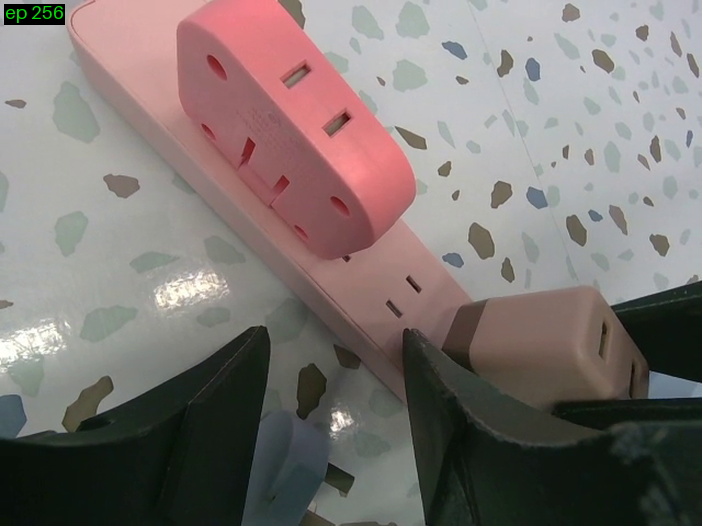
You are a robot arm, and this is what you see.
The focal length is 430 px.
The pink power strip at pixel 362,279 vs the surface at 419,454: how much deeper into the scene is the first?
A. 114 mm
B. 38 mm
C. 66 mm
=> B
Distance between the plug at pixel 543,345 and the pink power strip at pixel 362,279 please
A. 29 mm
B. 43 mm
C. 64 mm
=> C
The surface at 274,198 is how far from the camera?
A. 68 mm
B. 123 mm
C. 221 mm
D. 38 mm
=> B
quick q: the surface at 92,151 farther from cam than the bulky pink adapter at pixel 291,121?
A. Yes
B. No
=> A
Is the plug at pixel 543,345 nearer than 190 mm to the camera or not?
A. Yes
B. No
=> A
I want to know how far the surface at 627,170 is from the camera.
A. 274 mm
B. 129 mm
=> A
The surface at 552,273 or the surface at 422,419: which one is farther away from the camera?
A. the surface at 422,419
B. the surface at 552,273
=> B
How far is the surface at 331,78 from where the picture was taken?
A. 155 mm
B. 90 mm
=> B
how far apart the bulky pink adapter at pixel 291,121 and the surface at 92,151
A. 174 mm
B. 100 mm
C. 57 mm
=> B
